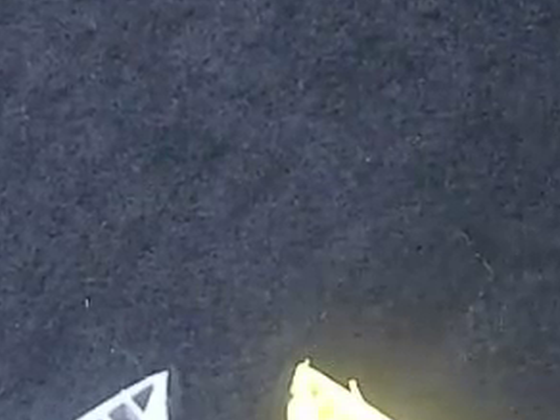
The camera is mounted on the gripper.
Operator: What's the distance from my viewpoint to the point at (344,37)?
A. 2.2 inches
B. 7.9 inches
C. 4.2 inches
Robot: B
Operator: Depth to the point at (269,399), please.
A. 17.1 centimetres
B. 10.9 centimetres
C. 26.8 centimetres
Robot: A
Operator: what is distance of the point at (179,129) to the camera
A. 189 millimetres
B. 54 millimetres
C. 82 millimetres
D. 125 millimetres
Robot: A
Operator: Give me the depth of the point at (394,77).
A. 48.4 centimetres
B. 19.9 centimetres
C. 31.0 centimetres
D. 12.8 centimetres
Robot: B
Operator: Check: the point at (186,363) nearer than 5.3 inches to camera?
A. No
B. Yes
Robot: A
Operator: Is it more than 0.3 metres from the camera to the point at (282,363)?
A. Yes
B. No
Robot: B
